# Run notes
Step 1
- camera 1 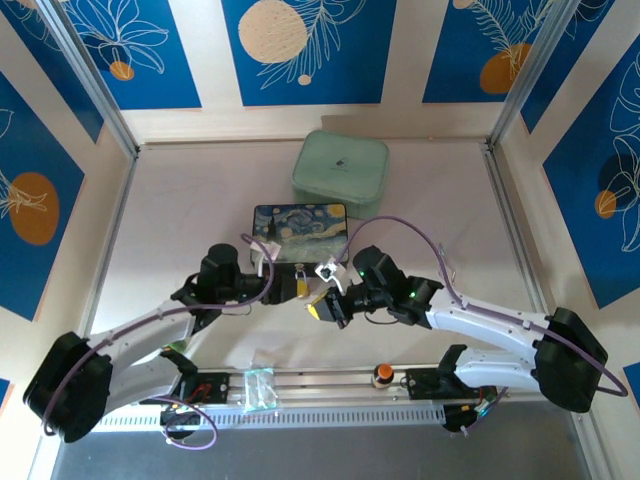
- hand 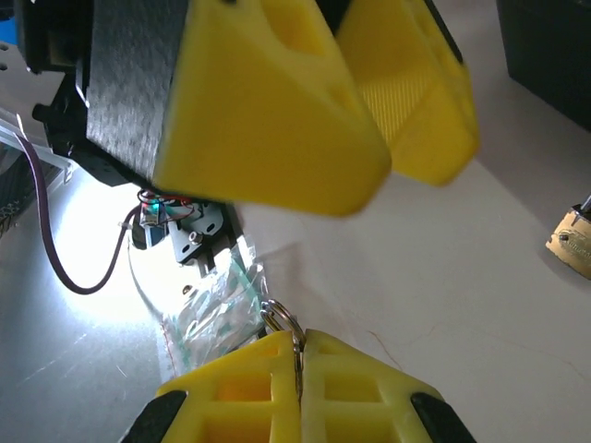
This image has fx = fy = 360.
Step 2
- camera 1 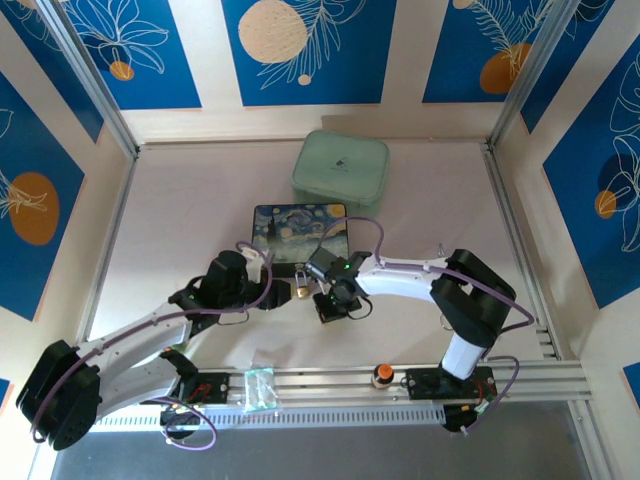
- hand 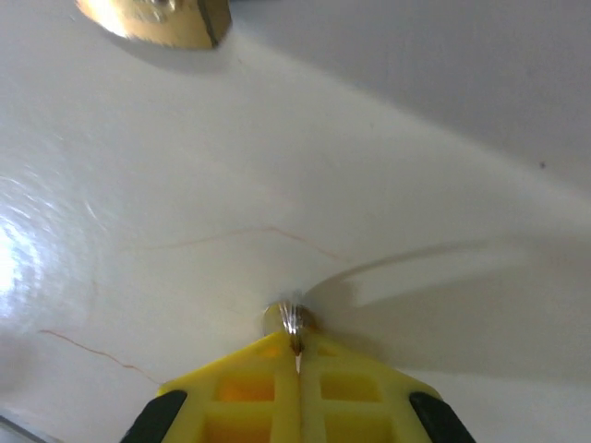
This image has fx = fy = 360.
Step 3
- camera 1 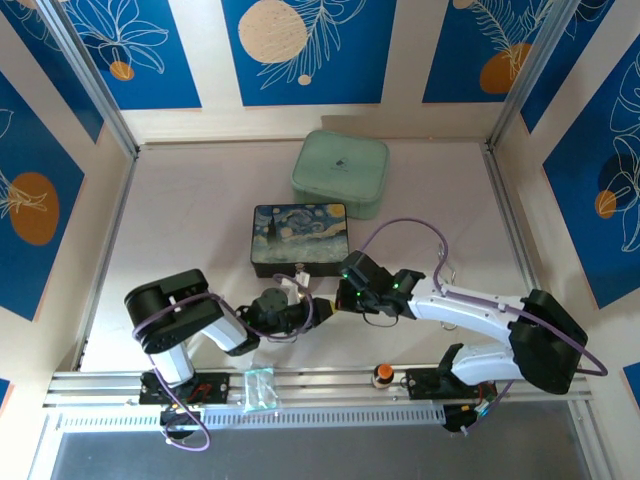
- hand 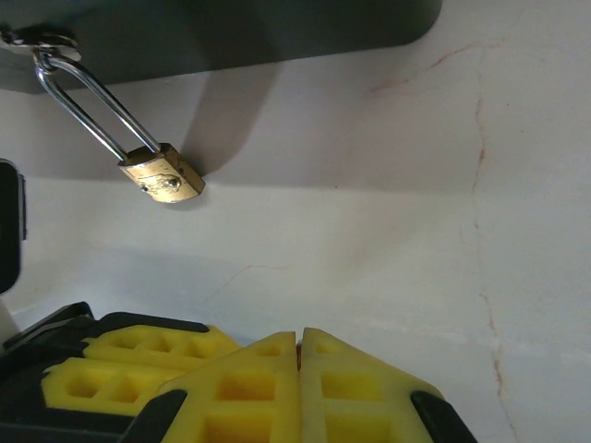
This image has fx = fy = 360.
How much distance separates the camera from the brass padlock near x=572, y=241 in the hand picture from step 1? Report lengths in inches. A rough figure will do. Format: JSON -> {"result_in": 7}
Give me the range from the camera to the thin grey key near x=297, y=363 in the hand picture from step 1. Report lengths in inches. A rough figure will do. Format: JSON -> {"result_in": 3}
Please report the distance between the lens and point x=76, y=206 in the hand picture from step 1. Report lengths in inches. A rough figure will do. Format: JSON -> {"result_in": 23}
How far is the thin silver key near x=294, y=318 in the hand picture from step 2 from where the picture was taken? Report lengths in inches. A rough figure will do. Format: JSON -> {"result_in": 4}
